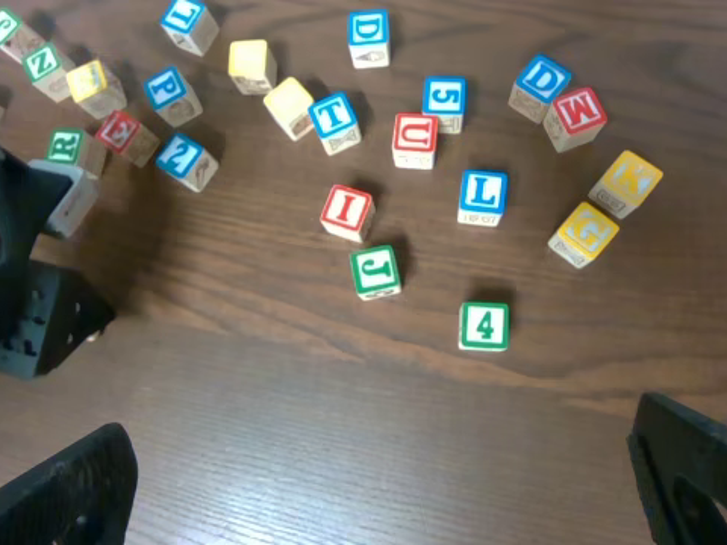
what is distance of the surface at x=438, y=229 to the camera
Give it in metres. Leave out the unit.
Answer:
0.370
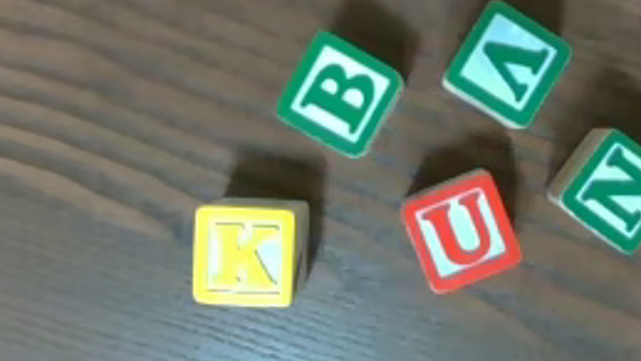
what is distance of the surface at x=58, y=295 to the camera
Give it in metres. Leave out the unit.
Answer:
0.296
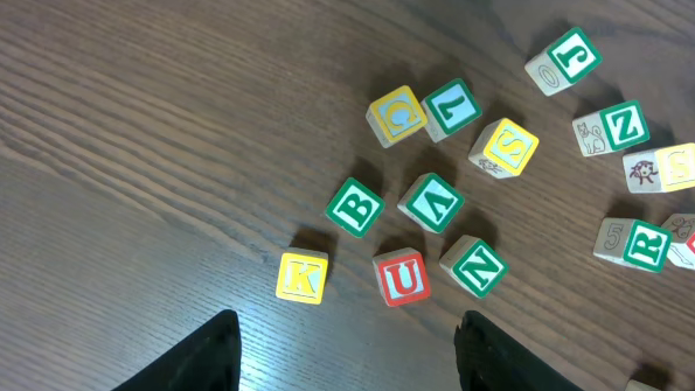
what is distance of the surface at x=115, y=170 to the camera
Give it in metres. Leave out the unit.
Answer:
0.271
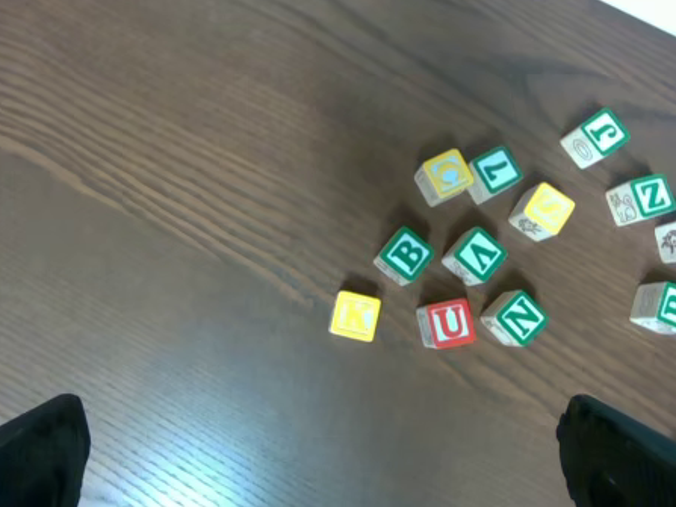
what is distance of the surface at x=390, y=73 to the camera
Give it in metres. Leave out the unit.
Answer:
0.405
